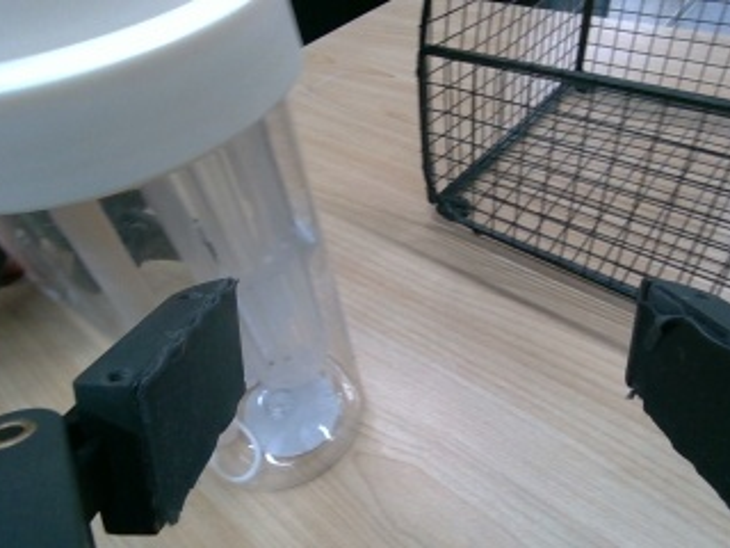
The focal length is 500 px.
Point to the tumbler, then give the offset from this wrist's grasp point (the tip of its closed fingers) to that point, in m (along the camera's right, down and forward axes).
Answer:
[254, 263], offset (-0.044, -0.009, 0.021)

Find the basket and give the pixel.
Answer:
(642,138)

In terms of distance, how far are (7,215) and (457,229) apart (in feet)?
0.736

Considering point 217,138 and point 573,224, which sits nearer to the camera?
point 217,138

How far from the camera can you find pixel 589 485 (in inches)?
6.95

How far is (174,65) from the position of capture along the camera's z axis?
80 mm

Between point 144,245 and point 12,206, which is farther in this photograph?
point 144,245

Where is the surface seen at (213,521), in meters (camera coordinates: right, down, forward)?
(-0.057, 0.093, 0.189)

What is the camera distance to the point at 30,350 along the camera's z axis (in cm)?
26.7

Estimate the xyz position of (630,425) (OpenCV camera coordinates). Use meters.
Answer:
(0.105, 0.060, 0.189)

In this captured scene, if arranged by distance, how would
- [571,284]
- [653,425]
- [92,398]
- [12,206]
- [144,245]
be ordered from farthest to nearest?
[571,284] > [653,425] > [144,245] > [12,206] > [92,398]

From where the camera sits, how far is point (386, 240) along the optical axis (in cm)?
28.4

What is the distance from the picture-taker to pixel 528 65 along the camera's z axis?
7.57 inches

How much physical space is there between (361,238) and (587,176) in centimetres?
14.5

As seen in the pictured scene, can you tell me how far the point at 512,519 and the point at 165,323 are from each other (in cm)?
14.9

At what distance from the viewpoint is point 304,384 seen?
0.592ft

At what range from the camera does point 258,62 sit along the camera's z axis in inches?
3.60

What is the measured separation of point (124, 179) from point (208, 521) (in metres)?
0.152

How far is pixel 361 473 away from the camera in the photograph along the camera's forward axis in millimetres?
193
